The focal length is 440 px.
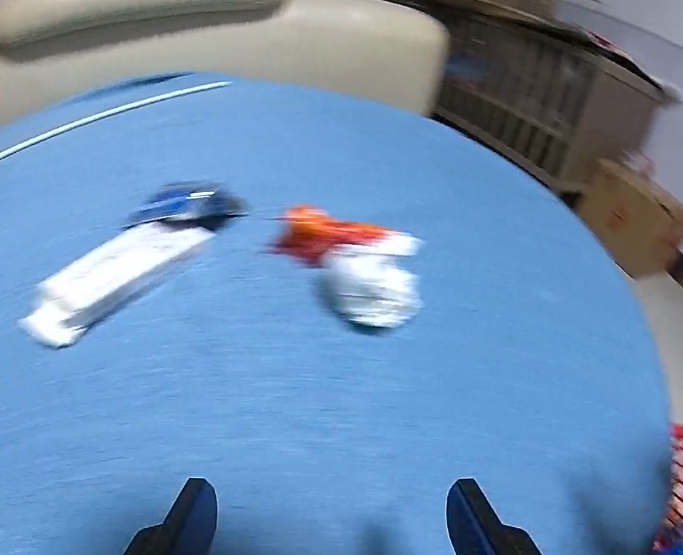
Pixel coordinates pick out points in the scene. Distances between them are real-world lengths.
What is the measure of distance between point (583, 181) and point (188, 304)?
6.874 feet

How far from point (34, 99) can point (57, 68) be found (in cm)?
6.6

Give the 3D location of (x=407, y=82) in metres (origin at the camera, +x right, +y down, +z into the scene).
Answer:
(0.140, -0.425, 0.872)

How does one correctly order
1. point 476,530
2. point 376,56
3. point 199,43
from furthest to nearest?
point 376,56 → point 199,43 → point 476,530

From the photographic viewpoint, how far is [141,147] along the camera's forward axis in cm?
43.6

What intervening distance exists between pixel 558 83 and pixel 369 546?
2.048 m

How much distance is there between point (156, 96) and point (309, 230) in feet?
1.566

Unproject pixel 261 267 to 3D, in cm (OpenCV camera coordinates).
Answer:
(-5.2, -0.7, 28.3)

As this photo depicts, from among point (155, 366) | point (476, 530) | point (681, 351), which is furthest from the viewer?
point (681, 351)

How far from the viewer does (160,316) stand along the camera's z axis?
9.30 inches

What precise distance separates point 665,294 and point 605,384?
1984 millimetres

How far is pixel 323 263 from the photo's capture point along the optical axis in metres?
0.290

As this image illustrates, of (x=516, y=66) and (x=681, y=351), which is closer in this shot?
(x=681, y=351)

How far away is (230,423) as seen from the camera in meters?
0.188

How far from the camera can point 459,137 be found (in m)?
0.594

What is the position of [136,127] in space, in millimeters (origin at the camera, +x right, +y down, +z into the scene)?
(-250, -201, 490)

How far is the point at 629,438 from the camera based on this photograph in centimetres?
21.3

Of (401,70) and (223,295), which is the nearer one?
(223,295)

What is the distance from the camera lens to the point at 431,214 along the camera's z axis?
377 mm

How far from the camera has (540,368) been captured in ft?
0.815

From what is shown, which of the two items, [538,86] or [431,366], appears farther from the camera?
[538,86]

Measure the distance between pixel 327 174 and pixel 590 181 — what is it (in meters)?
1.931

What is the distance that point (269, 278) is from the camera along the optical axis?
0.275m
